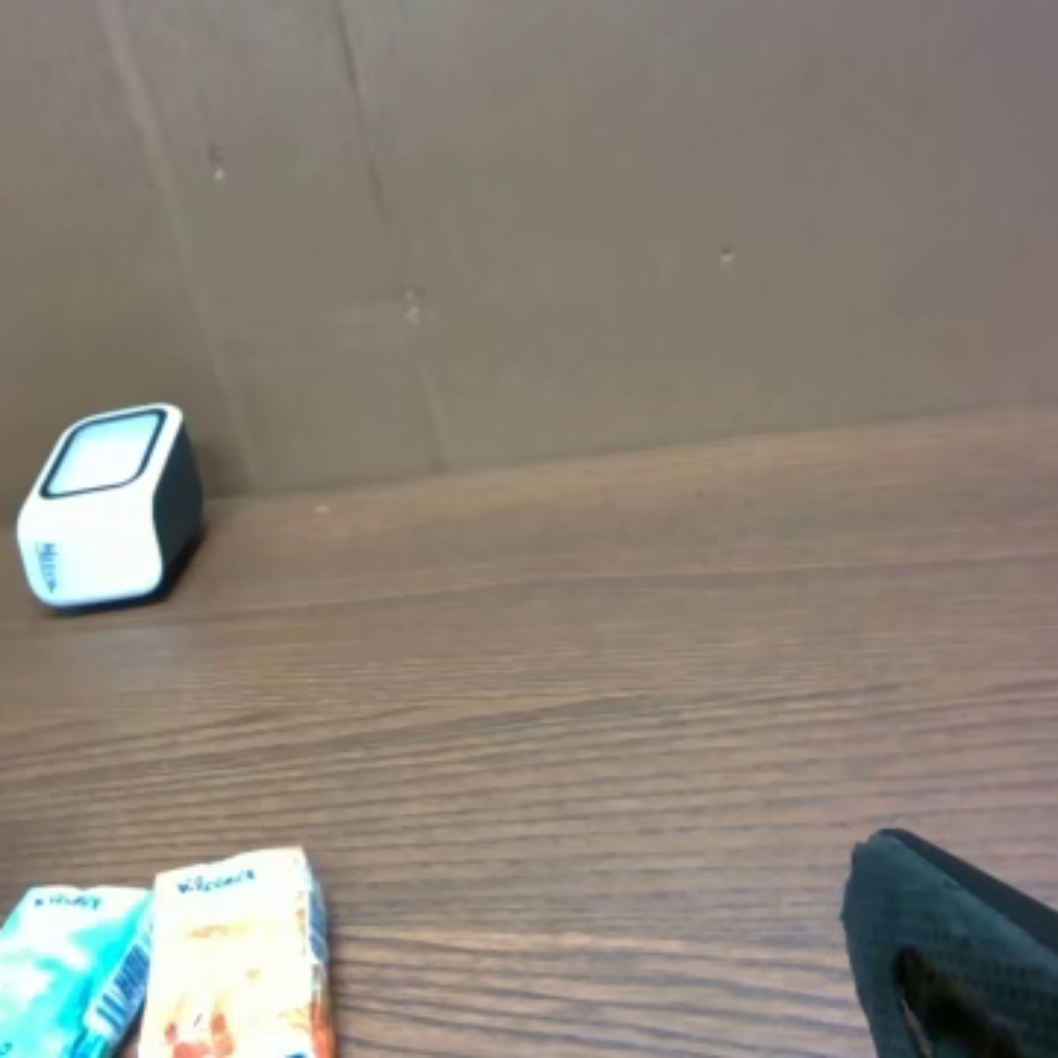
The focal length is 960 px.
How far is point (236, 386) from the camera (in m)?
0.67
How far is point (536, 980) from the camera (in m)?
0.29
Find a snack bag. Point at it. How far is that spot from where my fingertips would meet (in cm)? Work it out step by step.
Where the fingertips would meet: pixel (391, 875), depth ≈ 9.5 cm
Snack bag: pixel (242, 956), depth ≈ 28.7 cm
Ahead = object depth - fingertip depth = 28.7 - 9.5 = 19.2 cm
Right of the fingertips ≈ -4.6 cm
Down from the fingertips ≈ 9.5 cm
Straight-line distance = √(ahead² + right² + down²) = √(19.2² + (-4.6)² + 9.5²) = 21.9 cm
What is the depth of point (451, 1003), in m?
0.29
